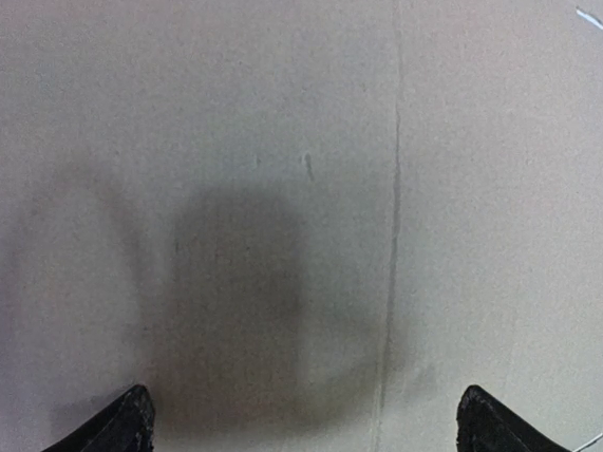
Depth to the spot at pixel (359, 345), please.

About 10.8 centimeters.

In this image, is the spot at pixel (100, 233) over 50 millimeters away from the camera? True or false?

True.

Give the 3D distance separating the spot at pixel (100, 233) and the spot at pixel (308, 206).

Close to 6.0 centimeters.

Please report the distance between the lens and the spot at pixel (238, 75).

It's about 9.8 centimeters away.

